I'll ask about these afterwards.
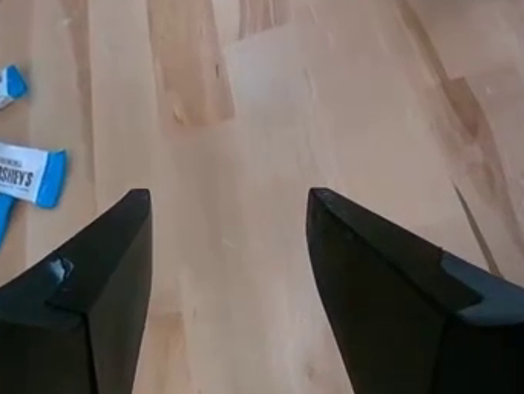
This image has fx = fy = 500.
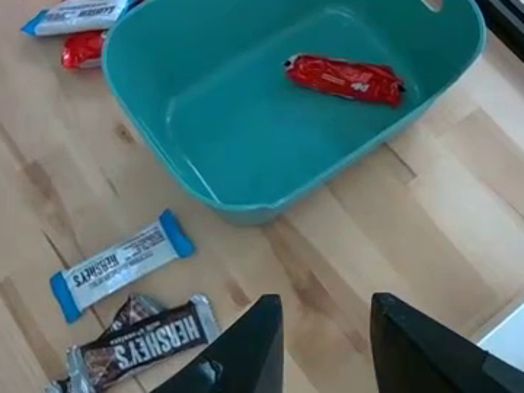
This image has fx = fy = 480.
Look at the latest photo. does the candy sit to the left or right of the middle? right
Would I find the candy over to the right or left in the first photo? left
